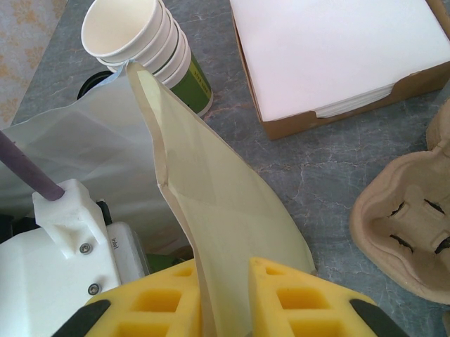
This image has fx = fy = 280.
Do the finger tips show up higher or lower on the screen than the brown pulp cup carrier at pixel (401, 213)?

The finger tips are lower in the picture.

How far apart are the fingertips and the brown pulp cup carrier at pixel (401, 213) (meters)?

Roughly 0.231 meters.

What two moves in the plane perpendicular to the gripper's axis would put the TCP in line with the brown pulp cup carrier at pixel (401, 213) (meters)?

Move the gripper 0.163 meters to the right and 0.080 meters down.

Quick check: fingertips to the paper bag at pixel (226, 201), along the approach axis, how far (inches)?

Still 1.2 inches.

